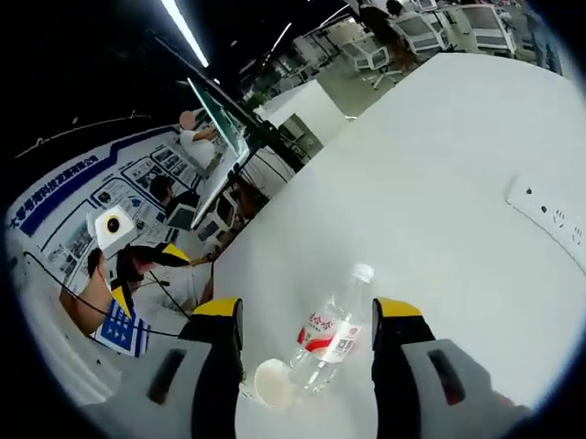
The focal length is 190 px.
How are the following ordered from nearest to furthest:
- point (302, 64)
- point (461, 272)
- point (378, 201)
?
1. point (461, 272)
2. point (378, 201)
3. point (302, 64)

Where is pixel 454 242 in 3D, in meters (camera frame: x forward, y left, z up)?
(0.171, -0.174, -0.035)

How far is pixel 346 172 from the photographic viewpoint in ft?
1.274

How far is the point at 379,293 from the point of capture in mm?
205

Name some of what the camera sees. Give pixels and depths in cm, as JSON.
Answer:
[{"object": "bottle", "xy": [330, 339], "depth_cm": 16.0}]

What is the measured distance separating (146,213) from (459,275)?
2563mm

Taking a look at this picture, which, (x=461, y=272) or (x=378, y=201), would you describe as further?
(x=378, y=201)

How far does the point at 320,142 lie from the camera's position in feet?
6.263

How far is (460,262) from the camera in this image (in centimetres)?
15.5

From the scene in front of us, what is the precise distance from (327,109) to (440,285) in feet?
6.351

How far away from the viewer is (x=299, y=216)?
16.02 inches

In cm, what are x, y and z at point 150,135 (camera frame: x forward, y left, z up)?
(288.0, 324.5, 162.4)

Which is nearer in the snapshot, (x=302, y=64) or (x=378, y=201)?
(x=378, y=201)

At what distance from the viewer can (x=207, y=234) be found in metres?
1.677

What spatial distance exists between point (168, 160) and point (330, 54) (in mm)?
4593

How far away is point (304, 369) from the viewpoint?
19.7 cm

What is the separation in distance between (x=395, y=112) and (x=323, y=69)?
199.35 inches

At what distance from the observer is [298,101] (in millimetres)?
1622
